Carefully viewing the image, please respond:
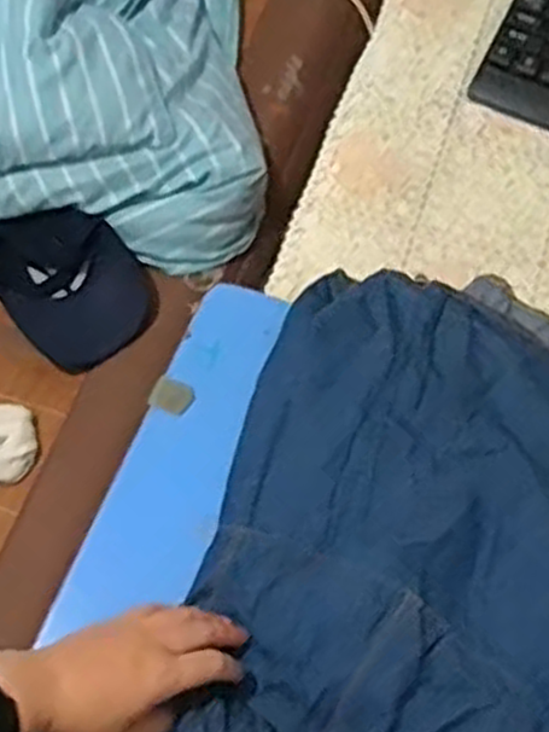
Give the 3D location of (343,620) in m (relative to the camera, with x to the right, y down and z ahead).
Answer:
(0.044, 0.165, 0.568)

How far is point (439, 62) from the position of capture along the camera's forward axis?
0.883 m

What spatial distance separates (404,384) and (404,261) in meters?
0.162

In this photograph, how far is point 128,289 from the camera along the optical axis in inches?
44.15

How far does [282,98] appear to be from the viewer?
128.6 cm

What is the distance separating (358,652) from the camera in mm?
556

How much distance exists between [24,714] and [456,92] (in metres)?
0.662

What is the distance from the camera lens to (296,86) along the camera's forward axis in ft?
4.244

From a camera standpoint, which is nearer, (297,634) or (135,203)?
(297,634)

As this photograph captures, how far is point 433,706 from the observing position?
542mm

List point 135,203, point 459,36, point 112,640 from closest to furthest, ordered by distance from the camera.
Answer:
point 112,640 → point 459,36 → point 135,203

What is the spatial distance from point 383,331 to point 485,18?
0.383 meters

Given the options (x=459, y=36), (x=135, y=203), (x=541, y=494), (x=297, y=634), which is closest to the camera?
(x=297, y=634)

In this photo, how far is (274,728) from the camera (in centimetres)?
53.4

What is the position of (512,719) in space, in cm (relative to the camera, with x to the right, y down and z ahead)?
(14.8, 22.0, 54.5)

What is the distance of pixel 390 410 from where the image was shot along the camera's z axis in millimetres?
643

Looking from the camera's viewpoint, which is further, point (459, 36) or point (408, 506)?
point (459, 36)

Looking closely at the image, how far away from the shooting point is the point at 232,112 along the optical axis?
45.80 inches

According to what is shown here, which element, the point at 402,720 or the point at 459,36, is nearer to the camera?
the point at 402,720

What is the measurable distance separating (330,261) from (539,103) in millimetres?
249

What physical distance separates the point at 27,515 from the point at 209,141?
1.608 feet

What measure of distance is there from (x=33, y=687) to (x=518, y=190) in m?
0.588

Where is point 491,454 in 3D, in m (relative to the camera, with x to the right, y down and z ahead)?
(0.151, 0.064, 0.639)
